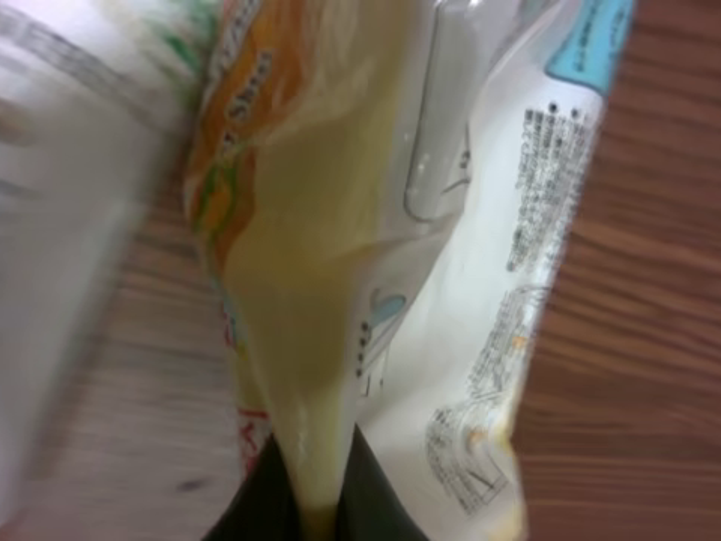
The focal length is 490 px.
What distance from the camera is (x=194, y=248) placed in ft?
0.48

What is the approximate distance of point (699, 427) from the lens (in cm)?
21.5

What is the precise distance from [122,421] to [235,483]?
0.05 m

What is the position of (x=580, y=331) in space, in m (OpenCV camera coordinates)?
(0.081, 0.023, 0.189)

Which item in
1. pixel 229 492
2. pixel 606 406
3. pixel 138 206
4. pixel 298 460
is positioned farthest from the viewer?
pixel 606 406

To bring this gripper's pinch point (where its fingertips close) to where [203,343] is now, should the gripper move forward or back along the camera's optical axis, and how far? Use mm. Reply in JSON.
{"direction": "forward", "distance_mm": 62}

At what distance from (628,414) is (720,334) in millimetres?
47

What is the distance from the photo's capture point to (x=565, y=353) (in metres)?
0.19

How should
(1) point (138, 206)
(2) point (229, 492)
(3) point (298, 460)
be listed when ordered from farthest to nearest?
(2) point (229, 492) > (1) point (138, 206) > (3) point (298, 460)

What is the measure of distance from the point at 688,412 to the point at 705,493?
0.04 metres

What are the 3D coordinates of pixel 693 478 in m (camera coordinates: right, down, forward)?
(0.142, 0.089, 0.222)

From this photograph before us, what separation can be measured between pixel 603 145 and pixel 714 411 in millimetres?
127

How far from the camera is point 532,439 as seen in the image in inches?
7.75

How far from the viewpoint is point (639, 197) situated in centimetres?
18.0

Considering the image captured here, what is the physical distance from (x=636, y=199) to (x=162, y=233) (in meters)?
0.16

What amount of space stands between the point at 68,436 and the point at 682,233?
8.96 inches

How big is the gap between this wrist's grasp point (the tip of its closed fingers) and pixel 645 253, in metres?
0.15

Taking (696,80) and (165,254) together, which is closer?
(165,254)

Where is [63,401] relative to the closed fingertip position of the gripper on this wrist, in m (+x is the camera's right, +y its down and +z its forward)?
(-0.088, 0.009, 0.056)

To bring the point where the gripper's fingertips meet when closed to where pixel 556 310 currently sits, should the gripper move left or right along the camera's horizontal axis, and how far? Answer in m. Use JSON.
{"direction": "right", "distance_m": 0.080}

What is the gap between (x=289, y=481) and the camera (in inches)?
2.73

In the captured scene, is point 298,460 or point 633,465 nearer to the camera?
point 298,460

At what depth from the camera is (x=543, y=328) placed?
0.18 metres

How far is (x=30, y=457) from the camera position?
153 millimetres

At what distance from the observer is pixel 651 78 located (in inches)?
6.65

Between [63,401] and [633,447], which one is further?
[633,447]

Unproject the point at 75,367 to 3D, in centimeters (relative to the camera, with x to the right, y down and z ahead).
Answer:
(-9.2, 3.1, 14.9)
